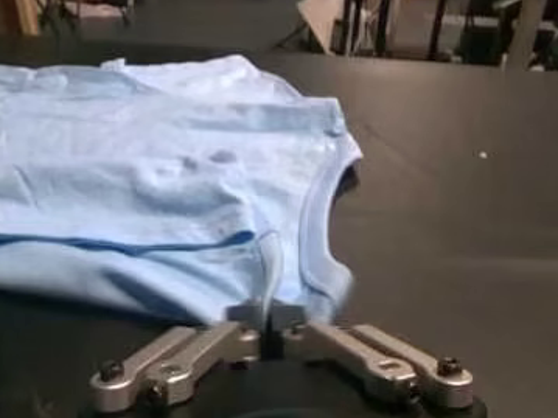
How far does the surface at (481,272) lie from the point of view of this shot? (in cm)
27.1 centimetres.
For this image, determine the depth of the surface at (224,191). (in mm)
290 millimetres.
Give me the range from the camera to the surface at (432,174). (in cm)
35.7 centimetres.
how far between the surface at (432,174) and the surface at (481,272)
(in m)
0.103 metres.
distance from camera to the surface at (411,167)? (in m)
0.367 metres.
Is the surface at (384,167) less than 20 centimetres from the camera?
No.
